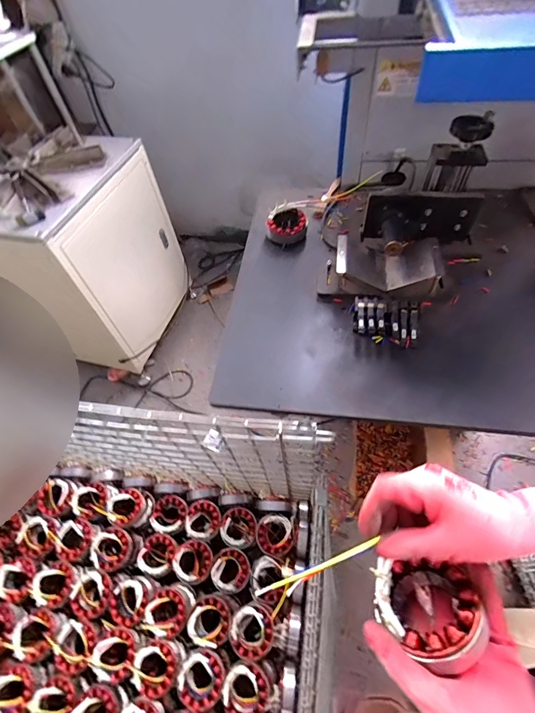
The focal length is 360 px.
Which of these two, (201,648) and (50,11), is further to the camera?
(50,11)

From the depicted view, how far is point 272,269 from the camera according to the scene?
72.8 cm

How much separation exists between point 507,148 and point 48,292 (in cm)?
138.1

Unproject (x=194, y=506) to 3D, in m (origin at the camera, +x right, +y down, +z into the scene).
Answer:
(-0.181, 0.371, 0.884)

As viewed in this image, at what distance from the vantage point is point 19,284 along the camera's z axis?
4.056ft

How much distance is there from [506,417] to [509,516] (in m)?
0.30

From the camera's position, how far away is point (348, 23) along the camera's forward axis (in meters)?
0.60

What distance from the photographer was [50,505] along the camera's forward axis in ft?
2.90

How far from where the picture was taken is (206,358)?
154.7cm

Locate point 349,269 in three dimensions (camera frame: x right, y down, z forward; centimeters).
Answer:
(14.6, -15.4, 63.6)

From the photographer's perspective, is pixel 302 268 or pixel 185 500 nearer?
pixel 302 268

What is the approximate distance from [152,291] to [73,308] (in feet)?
0.95

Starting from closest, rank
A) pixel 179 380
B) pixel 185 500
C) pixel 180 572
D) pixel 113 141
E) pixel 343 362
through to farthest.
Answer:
pixel 343 362 → pixel 180 572 → pixel 185 500 → pixel 113 141 → pixel 179 380

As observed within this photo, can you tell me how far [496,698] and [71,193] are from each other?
4.273 feet

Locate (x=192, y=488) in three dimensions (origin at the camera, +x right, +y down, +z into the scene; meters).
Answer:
(-0.197, 0.346, 0.935)

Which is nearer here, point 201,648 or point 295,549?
point 201,648

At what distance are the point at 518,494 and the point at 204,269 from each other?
1.79m

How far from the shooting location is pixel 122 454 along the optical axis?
3.332 feet

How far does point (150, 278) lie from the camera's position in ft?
4.58

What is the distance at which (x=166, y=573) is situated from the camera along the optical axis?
820 millimetres

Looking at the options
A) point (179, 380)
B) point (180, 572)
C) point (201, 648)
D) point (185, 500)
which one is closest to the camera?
point (201, 648)

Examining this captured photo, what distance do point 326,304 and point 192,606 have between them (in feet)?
2.26

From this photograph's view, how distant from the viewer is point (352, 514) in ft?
3.89
